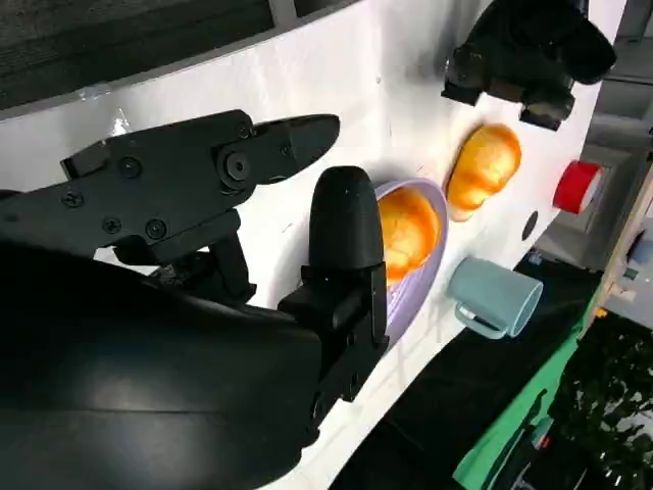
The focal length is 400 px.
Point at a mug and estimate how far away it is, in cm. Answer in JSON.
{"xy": [495, 296], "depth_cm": 48.9}
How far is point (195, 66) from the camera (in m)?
0.18
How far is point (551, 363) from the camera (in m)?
0.98
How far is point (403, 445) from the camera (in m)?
0.82
